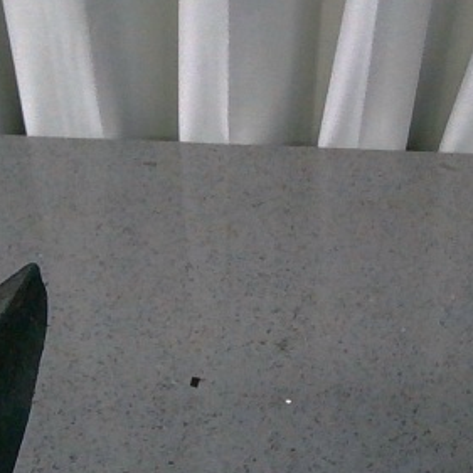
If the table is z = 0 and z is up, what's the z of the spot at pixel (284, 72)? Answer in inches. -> about 2.7 in
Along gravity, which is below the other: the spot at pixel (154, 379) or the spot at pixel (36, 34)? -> the spot at pixel (154, 379)
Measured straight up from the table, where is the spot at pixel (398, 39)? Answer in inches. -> about 4.8 in
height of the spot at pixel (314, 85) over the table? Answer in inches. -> about 2.0 in
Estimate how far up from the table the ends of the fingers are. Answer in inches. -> about 10.7 in
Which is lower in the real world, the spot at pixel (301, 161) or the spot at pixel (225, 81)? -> the spot at pixel (301, 161)
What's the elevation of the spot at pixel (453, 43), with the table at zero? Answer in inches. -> about 4.0 in
